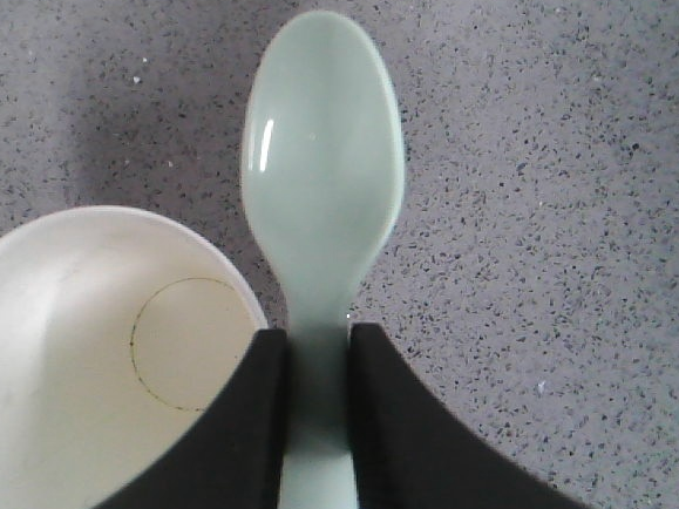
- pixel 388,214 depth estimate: 13.0 centimetres
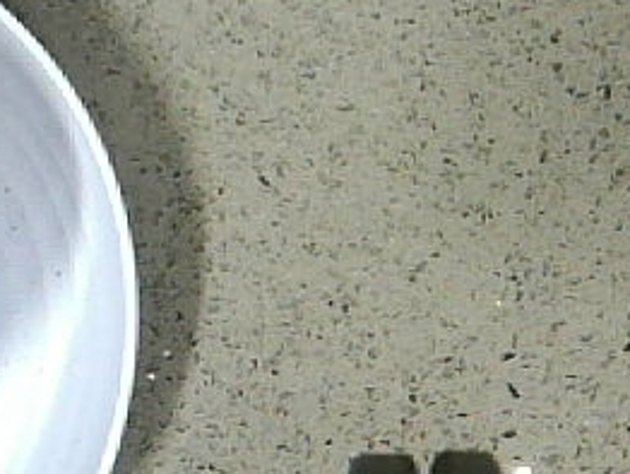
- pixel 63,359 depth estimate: 31.4 centimetres
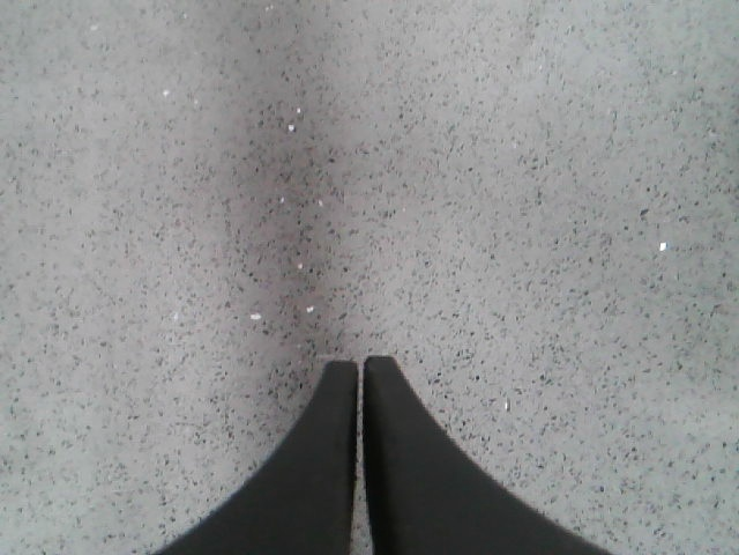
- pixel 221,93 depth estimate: 31.2 centimetres
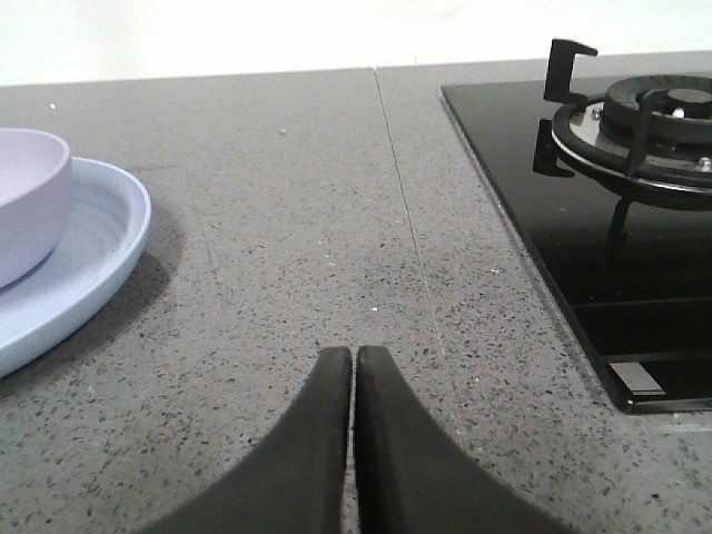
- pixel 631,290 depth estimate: 26.2 centimetres
